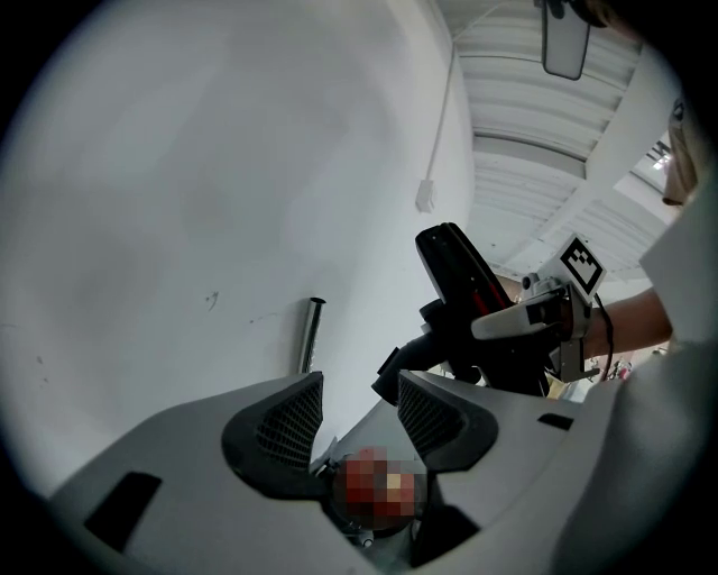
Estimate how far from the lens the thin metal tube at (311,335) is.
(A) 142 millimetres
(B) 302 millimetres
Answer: (B) 302 millimetres
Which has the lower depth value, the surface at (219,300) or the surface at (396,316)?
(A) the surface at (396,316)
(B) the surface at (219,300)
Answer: (B) the surface at (219,300)
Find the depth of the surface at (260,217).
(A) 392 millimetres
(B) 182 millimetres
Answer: (B) 182 millimetres
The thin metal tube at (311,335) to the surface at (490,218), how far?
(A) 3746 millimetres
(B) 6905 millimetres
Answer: (A) 3746 millimetres
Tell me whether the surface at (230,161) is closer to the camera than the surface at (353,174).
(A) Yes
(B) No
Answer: (A) Yes
